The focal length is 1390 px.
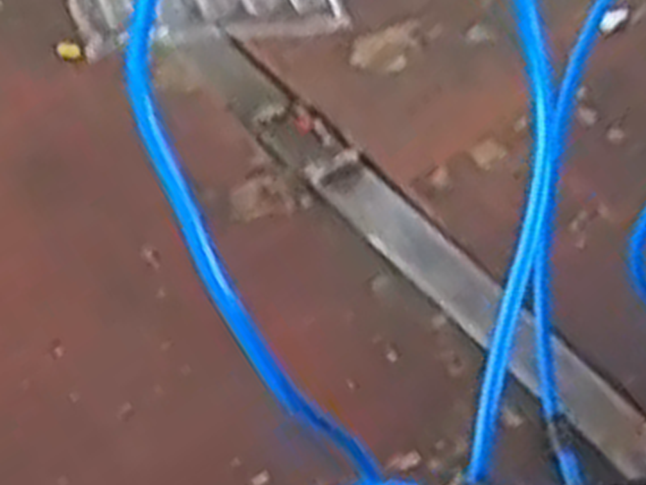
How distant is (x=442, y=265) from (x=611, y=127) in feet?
0.571

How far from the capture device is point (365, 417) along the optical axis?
72.5 centimetres

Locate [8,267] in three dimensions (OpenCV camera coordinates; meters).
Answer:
(-0.174, 0.014, 0.759)

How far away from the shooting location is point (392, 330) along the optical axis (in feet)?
2.504

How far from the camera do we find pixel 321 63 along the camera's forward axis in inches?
34.84

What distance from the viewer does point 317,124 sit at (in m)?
0.855

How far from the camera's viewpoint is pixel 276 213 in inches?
31.67

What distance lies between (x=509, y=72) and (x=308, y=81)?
136 mm

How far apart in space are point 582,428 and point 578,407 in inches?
0.52

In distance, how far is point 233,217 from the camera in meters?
0.803

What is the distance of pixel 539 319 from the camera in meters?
0.757

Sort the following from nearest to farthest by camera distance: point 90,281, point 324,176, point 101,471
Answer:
point 101,471 < point 90,281 < point 324,176

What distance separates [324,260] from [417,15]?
0.733ft

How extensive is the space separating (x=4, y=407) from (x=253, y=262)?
6.59 inches

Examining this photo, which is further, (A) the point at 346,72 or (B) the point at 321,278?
(A) the point at 346,72

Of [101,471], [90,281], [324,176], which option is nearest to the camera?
[101,471]

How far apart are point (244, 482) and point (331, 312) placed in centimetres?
12.3

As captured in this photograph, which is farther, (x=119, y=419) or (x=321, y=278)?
(x=321, y=278)

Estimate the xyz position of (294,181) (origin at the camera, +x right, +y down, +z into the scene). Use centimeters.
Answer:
(-1.7, -3.6, 82.8)

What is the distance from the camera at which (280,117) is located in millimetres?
856

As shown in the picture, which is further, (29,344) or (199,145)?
(199,145)

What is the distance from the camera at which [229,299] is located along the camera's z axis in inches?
21.37

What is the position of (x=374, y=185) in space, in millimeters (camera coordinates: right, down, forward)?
(31, -34, 833)
